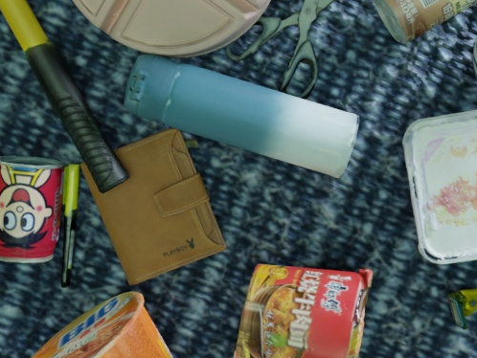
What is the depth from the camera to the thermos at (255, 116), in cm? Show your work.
Edge pixels: (127, 80), (352, 147)
Real size across the line of sight ≈ 22.1 cm
Size in pixels = √((352 − 127)² + (147 − 80)²) = 235 px
Focal length ≈ 880 px
Depth = focal length × real size ÷ size in pixels = 880 × 22.1 ÷ 235 = 82.8 cm
